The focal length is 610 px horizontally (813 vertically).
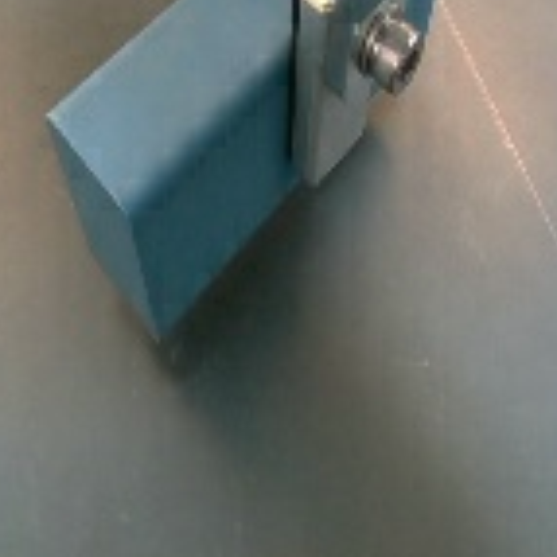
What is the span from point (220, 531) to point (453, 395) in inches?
2.39

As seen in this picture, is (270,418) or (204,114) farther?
(270,418)

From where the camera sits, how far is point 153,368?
151 mm

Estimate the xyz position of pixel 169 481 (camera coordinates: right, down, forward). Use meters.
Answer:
(-0.025, 0.035, 0.141)

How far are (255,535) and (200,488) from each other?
0.015 meters

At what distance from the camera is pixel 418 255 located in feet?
0.544

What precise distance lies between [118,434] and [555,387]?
10.5cm

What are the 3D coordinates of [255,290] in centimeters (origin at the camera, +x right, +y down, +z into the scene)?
(-0.6, 0.2, 16.0)

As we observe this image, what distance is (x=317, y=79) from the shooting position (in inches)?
5.06

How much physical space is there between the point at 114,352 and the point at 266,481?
4.5cm

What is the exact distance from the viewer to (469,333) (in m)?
0.158

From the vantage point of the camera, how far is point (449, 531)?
0.457 ft

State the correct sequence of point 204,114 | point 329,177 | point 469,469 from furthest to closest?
point 329,177, point 469,469, point 204,114

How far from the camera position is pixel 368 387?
5.96 inches

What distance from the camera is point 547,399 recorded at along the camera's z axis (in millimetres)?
152

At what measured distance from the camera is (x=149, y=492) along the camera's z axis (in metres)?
0.140

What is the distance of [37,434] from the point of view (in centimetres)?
14.4

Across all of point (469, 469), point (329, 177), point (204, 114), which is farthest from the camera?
point (329, 177)

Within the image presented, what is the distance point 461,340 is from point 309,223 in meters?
0.045

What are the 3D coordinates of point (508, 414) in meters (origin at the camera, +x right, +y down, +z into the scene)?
(0.055, 0.024, 0.150)

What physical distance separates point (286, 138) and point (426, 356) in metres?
0.054

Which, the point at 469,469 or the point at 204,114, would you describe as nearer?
the point at 204,114

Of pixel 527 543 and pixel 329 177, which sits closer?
pixel 527 543
